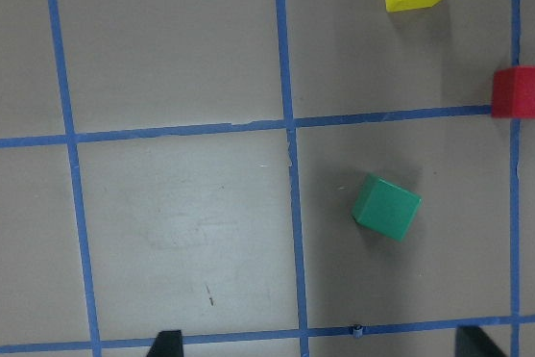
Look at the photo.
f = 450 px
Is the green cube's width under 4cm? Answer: No.
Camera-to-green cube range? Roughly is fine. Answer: Approx. 44cm.
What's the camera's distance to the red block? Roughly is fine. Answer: Approx. 43cm.
